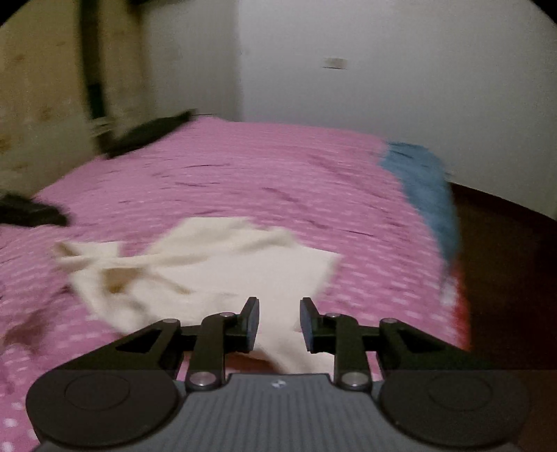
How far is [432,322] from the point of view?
0.271 meters

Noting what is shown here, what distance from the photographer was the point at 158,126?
121.6 centimetres

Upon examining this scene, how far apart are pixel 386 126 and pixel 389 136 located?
0.092 metres

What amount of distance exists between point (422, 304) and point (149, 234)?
457mm

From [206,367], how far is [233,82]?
2.397m

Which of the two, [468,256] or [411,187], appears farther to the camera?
[468,256]

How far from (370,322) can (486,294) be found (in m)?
1.270

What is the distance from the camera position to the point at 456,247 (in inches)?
20.86

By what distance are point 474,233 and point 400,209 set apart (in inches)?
58.94

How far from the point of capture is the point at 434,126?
1643 mm

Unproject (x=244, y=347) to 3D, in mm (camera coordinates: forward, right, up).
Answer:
(88, -12, -39)

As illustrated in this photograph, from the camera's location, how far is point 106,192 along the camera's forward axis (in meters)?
0.560

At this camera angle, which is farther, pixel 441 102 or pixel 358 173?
pixel 441 102

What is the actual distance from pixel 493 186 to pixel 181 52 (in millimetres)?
2901

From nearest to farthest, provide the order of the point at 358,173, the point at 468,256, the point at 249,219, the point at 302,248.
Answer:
the point at 302,248 → the point at 249,219 → the point at 358,173 → the point at 468,256

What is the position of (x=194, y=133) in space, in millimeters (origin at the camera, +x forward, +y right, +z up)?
(1073, -385, 490)

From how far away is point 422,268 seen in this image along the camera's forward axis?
35.5cm

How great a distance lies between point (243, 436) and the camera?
0.037 m

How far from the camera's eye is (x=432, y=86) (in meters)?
1.458

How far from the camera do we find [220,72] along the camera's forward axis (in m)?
1.757

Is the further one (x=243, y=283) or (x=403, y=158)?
(x=403, y=158)

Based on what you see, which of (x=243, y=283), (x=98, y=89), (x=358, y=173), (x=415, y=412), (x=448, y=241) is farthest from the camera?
(x=98, y=89)

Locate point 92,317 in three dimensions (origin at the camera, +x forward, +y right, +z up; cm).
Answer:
(22.4, -20.6, -8.6)
